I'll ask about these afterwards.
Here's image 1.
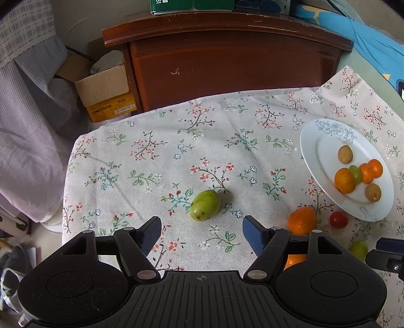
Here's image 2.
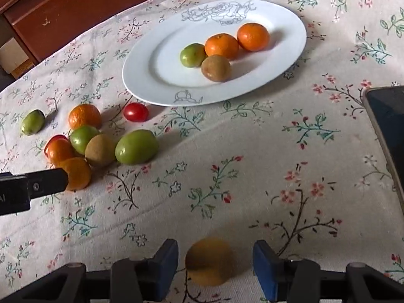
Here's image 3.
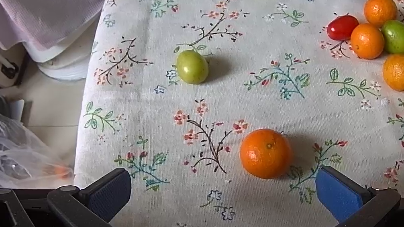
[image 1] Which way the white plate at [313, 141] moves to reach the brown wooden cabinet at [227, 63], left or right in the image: left.
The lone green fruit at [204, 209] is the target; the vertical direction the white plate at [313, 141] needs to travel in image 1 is down.
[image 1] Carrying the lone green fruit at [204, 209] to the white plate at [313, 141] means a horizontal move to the right in the frame.
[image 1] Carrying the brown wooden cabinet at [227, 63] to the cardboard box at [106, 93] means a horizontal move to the left in the frame.
